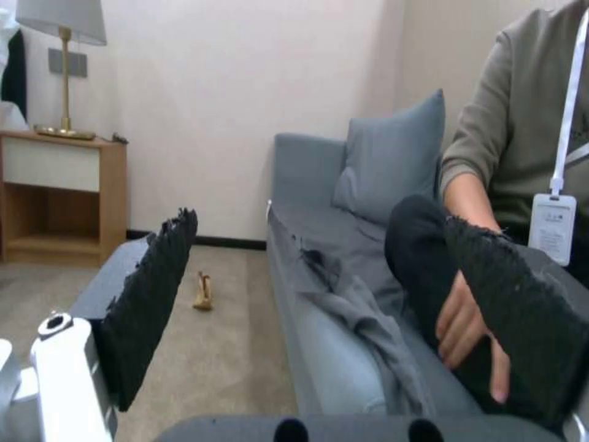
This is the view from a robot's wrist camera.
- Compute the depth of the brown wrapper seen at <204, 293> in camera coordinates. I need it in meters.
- 1.274 m, roughly.
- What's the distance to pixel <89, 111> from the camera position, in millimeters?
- Somewhere near 1673 mm.
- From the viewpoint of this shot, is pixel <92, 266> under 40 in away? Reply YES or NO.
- NO
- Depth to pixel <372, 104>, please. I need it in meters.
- Approximately 1.961 m.
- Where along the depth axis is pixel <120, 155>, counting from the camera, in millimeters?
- Roughly 1558 mm.
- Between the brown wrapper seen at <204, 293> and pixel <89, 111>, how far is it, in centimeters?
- Around 111.2 cm, point to point.
